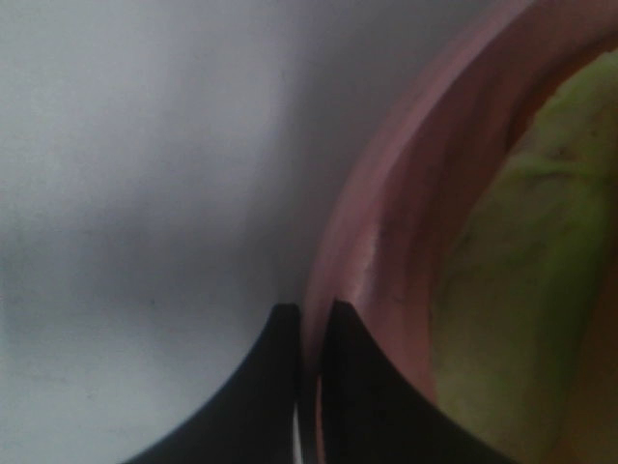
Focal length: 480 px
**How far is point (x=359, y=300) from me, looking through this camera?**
Estimated at 122 mm.

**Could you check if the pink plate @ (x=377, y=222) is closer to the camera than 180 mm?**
Yes.

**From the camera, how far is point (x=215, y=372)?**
Somewhere near 130 mm.

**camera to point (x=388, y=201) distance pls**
Approximately 115 mm.

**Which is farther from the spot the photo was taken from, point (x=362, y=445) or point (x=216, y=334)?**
point (x=216, y=334)

